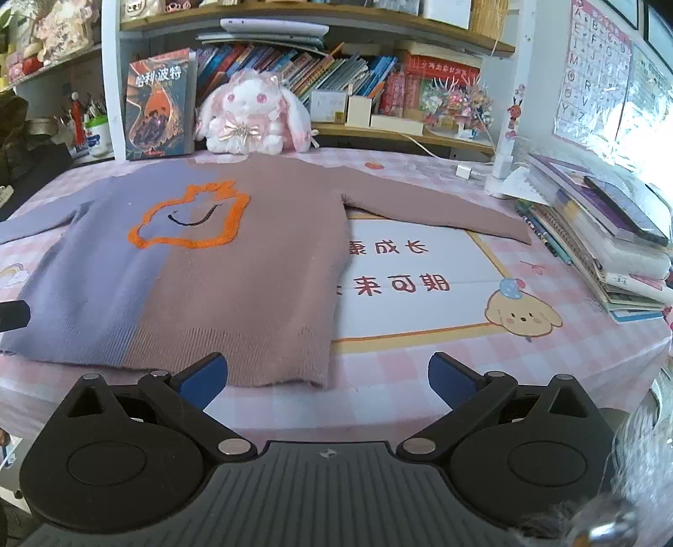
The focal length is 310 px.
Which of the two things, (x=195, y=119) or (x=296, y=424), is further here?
(x=195, y=119)

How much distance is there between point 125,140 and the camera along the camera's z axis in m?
0.543

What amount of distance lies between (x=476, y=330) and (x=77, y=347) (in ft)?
1.110

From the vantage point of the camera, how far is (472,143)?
67.0cm

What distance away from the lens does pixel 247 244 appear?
1.021 feet

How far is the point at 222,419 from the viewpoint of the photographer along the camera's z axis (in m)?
0.179

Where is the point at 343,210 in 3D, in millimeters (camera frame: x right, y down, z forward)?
(22, -83, 365)

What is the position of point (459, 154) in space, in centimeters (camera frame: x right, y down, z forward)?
(33.5, -31.8, 69.4)

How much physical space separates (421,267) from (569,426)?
0.274 m

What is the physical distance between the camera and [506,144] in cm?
63.4

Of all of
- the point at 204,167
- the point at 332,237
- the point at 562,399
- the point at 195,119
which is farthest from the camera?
the point at 195,119

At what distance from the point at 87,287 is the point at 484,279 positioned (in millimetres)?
411

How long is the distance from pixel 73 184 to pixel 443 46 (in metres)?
0.886

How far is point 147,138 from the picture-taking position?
531 mm

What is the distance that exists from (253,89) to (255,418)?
0.539 m

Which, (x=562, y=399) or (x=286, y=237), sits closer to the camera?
(x=562, y=399)

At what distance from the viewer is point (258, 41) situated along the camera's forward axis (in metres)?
0.501

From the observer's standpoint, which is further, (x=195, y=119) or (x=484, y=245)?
(x=195, y=119)

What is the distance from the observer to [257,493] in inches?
1.70

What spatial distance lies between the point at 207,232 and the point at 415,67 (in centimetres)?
62.2

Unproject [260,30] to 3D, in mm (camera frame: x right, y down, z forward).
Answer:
(-127, -492, 463)

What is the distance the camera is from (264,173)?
46.1cm

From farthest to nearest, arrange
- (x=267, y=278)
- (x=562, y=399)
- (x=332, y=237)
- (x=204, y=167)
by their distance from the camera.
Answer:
(x=204, y=167), (x=332, y=237), (x=267, y=278), (x=562, y=399)
